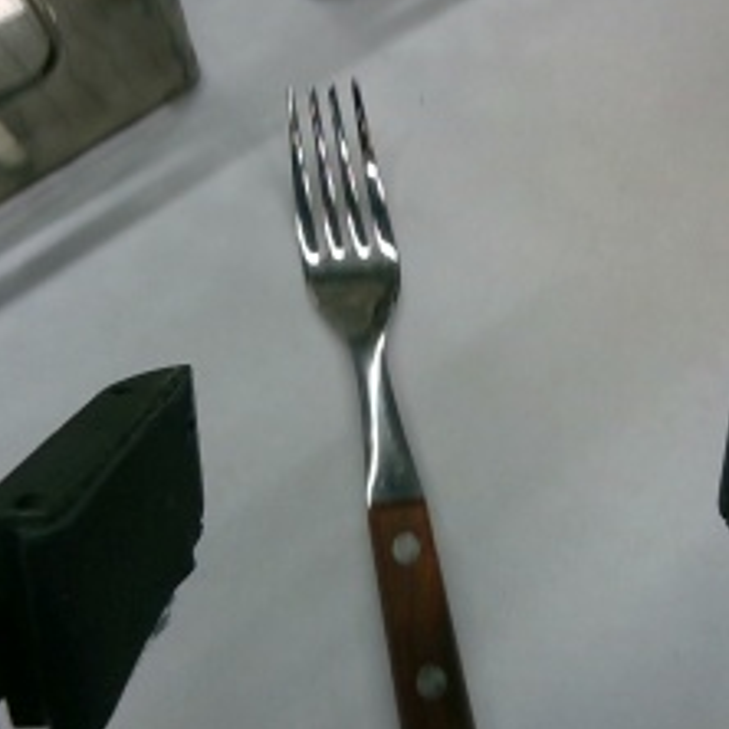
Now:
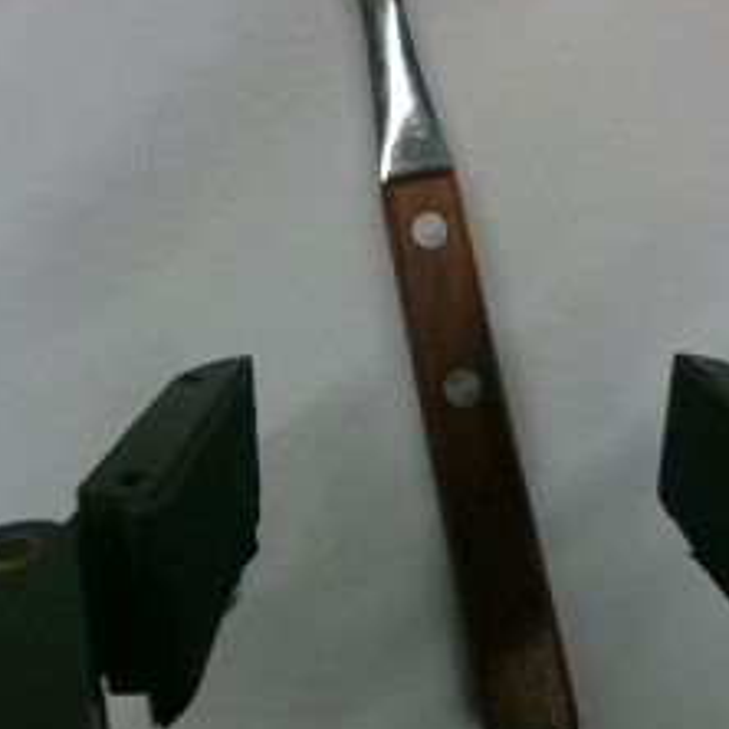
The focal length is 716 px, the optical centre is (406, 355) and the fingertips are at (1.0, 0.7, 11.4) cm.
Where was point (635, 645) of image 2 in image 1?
out of view
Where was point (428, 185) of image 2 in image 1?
[405, 511]
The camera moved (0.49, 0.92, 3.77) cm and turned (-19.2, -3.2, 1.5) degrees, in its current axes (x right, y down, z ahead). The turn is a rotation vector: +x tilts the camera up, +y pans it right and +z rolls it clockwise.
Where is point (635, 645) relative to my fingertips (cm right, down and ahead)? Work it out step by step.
Same point in image 1: out of view, so can't triangulate
Depth by eye ≈ 12.5 cm
Right of the camera = (x - centre x) × depth / focal length = (635 - 406) × 12.5 / 716 = 4.0 cm
Down from the camera = (y - centre y) × depth / focal length = (645 - 355) × 12.5 / 716 = 5.1 cm
Offset = (right, down, depth) - fingertips = (4.0, 5.1, 12.5) - (1.0, 0.7, 11.4) = (3.0, 4.4, 1.1) cm
If I closed now, would that point be between the fingertips? no
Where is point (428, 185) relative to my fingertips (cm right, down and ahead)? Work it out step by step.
Same point in image 1: (405, 511)
Lens distortion: small
Corrected for the turn = (405, 511) rotated by (19.2, 3.2, -1.5) degrees = (446, 268)
Parallax in y = 268 - 185 = 83 px
Pixels from centre = 268 - 355 = -87 px
Depth = (focal length × move down - pixels from centre × move ahead) / parallax = (716 × 0.92 - (-87) × 3.77) / 83 = (658.72 - (-327.99)) / 83 = 986.71 / 83 = 11.9 cm
Right of the camera = (x - centre x) × depth / focal length = (428 - 406) × 11.9 / 716 = 0.4 cm
Down from the camera = (y - centre y) × depth / focal length = (185 - 355) × 11.9 / 716 = -2.8 cm
Offset = (right, down, depth) - fingertips = (0.4, -2.8, 11.9) - (1.0, 0.7, 11.4) = (-0.6, -3.5, 0.5) cm
If I closed now, would that point be between the fingertips? no
